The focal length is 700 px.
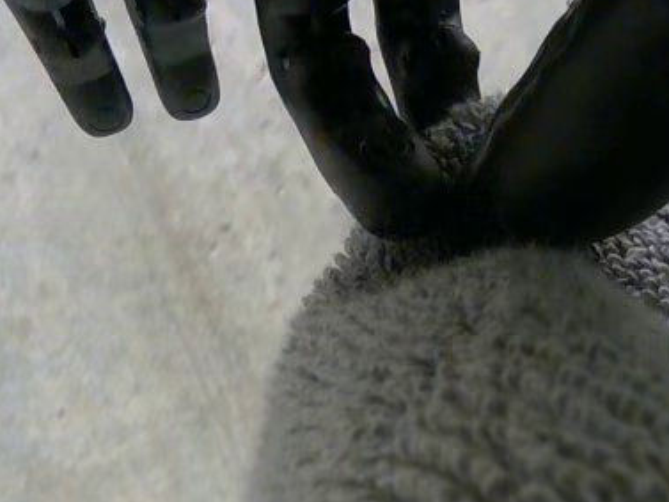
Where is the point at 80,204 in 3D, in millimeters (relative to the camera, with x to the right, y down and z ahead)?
(-240, -42, 693)

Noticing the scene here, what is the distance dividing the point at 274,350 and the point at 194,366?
0.275ft

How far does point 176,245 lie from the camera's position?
0.720 meters

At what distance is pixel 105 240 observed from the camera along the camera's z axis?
69.6 cm

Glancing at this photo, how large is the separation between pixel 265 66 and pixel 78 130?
208mm

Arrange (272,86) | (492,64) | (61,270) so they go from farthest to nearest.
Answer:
(492,64), (272,86), (61,270)

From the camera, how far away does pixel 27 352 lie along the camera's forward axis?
2.142 ft

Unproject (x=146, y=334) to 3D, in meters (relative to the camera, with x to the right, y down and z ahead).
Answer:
(-0.183, 0.083, 0.694)

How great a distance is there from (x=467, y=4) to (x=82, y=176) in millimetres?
525

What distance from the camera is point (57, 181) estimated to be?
27.15 inches

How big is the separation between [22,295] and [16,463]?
15.2 cm

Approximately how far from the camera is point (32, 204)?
2.225 feet

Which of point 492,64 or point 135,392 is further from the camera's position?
point 492,64

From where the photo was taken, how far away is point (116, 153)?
715mm

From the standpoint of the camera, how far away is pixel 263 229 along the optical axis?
757mm

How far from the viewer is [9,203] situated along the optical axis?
0.670 meters

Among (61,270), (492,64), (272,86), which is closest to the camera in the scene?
(61,270)

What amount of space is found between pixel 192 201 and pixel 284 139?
0.126m

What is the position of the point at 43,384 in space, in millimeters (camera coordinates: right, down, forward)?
(-265, 123, 653)

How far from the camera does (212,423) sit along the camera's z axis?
2.303 ft

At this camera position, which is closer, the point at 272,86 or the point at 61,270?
the point at 61,270

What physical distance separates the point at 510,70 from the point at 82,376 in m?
0.639
